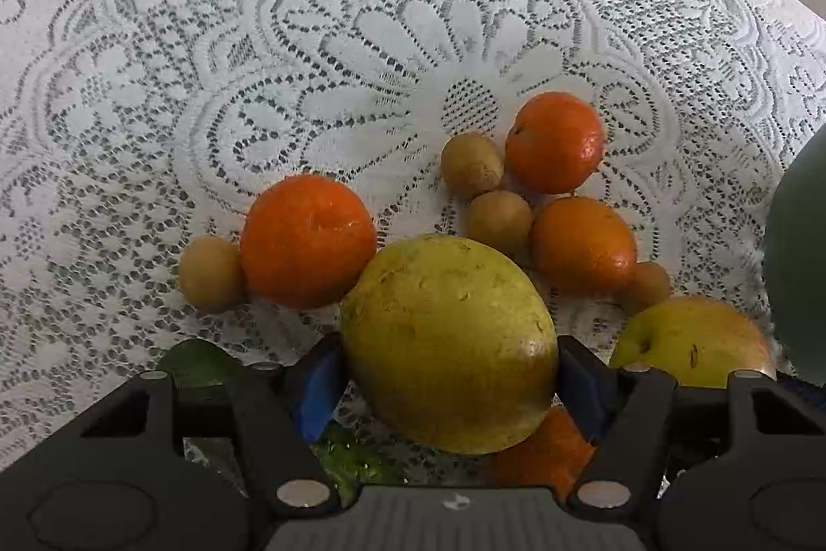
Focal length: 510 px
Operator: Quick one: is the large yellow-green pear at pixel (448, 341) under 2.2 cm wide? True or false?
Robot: False.
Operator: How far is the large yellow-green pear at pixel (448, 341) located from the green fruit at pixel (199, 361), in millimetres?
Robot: approx 86 mm
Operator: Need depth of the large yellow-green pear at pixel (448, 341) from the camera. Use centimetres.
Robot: It's roughly 11.9 cm from the lens.
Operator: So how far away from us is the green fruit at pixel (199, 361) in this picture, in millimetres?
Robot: Roughly 145 mm.
